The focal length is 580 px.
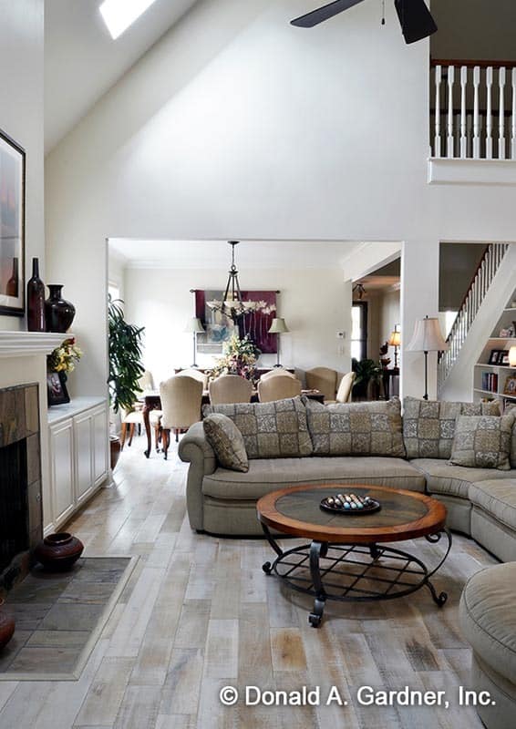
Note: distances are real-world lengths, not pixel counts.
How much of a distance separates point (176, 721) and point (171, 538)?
1.90 meters

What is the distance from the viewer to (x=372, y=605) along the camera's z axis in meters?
2.91

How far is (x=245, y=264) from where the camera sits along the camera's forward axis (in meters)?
9.20

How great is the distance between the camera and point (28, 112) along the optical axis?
11.2ft

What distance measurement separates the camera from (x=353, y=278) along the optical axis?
29.3ft

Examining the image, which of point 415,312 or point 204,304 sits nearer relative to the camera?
point 415,312

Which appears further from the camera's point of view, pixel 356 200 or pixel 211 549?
pixel 356 200

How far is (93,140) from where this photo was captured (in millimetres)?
5137

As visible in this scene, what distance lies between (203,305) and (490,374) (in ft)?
14.5

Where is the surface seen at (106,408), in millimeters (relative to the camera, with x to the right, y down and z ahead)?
(-1360, 396, 5160)

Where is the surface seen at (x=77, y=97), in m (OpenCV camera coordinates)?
(-1.48, -2.19, 4.71)

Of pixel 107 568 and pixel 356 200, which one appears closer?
pixel 107 568

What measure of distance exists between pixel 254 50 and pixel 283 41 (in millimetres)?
284

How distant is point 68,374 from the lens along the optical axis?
5191 millimetres

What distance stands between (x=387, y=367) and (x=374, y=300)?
168cm

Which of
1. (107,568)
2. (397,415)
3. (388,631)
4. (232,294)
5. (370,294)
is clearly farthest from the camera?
(370,294)

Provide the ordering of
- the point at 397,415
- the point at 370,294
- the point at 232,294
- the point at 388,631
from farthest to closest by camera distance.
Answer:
the point at 370,294, the point at 232,294, the point at 397,415, the point at 388,631

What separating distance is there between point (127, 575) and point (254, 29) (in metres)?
4.71

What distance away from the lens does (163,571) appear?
333 centimetres

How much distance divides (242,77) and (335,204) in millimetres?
1422

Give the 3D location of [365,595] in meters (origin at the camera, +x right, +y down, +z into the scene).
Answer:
(0.56, 1.20, 2.99)

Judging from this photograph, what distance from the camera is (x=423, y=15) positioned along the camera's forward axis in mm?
3223

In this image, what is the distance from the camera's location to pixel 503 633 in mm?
1866
